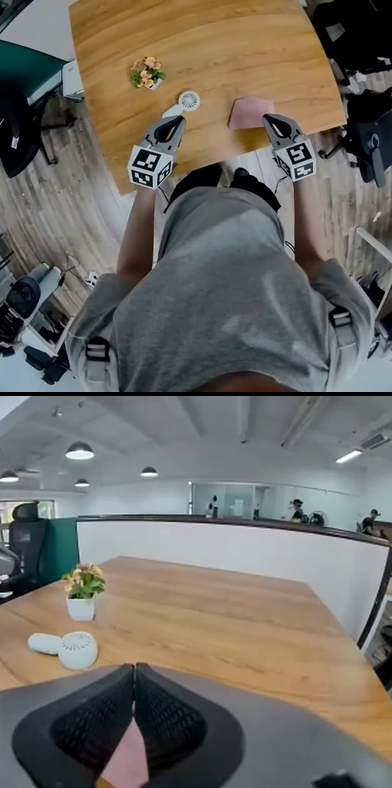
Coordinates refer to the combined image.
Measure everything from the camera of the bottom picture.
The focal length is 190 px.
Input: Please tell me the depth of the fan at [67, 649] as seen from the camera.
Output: approximately 0.28 metres
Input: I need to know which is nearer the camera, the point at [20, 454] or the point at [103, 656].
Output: the point at [103, 656]
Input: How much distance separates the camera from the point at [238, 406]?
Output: approximately 3.13 metres
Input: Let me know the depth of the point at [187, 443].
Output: approximately 4.91 metres
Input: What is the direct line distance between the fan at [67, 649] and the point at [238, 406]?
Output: approximately 5.07 metres
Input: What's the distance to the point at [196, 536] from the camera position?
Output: approximately 0.95 metres
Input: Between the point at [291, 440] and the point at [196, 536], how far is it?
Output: approximately 5.54 metres
